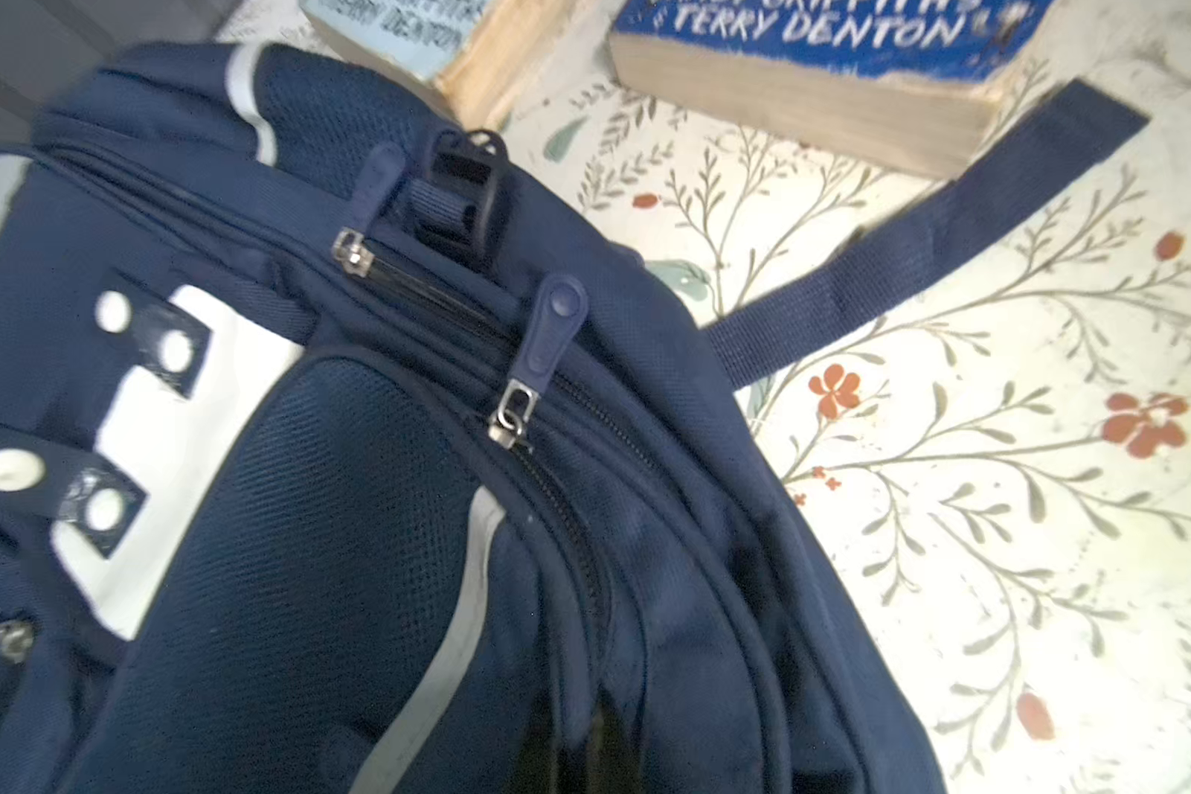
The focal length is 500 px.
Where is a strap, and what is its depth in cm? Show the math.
Position in the image: (1081, 125)
Edges: (909, 207), (952, 271)
Span in pixels = √((952 - 909)² + (271 - 207)²) = 77 px
Physical span ≈ 2.3 cm
Distance = focal length · physical span / span in pixels = 500 · 2.3 / 77 = 14.9 cm
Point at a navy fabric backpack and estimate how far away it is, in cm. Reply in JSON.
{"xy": [341, 568], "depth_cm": 13.1}
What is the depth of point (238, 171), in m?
0.176
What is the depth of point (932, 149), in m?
0.153
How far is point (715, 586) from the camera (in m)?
0.105
